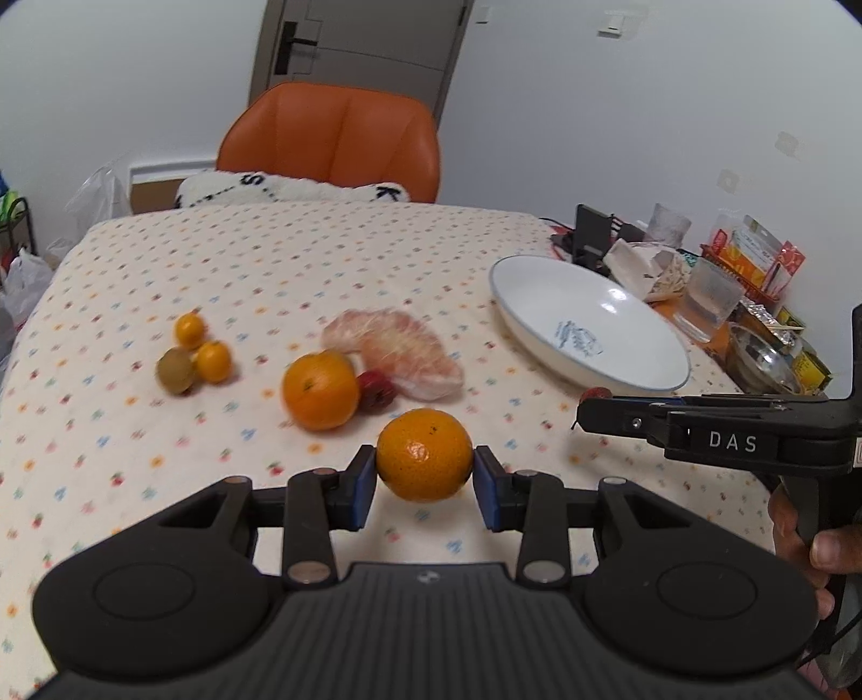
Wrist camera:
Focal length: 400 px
From the point of view of a person staring straight into this camera, is the kiwi toward their left or right?
right
In a swap of the orange at (423, 448) and the kiwi, is the kiwi's trip across the image toward the left or right?
right
